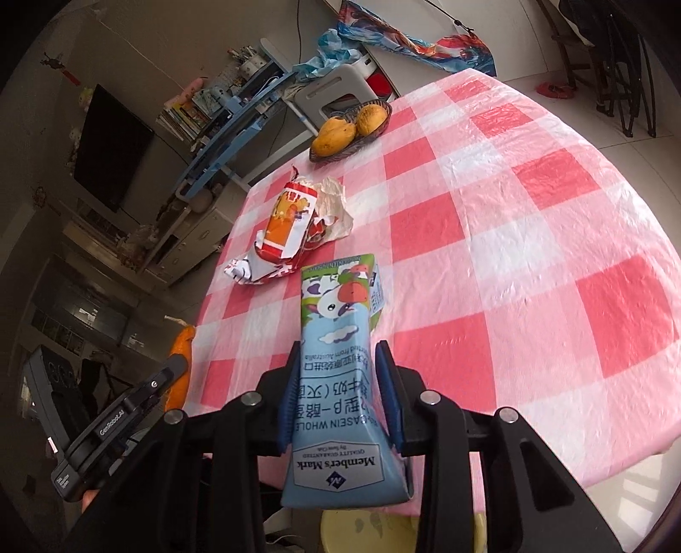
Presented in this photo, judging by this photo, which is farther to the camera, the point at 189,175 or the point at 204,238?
the point at 204,238

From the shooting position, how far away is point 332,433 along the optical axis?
78 millimetres

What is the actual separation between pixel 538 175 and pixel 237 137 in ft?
3.39

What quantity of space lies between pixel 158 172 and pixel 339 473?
7.317ft

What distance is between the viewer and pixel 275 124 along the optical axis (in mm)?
1256

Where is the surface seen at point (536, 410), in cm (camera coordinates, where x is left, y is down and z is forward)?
(-8.7, 5.6, 8.2)

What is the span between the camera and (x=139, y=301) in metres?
3.44

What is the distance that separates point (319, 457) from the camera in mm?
72

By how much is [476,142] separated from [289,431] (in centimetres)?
25.8

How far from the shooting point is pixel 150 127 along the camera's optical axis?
3.853 ft

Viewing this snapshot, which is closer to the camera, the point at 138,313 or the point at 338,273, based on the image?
the point at 338,273

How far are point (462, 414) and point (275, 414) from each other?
0.190 ft

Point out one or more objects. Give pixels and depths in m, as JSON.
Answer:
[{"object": "squashed blue milk carton", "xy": [341, 383], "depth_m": 0.090}]

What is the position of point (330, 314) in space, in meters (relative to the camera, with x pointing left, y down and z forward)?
(0.004, 0.012, 0.112)

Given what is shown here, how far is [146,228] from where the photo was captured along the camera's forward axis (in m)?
1.83

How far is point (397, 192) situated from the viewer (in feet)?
0.73

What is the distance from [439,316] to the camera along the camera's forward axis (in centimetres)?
14.1

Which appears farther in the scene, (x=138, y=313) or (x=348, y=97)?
(x=138, y=313)
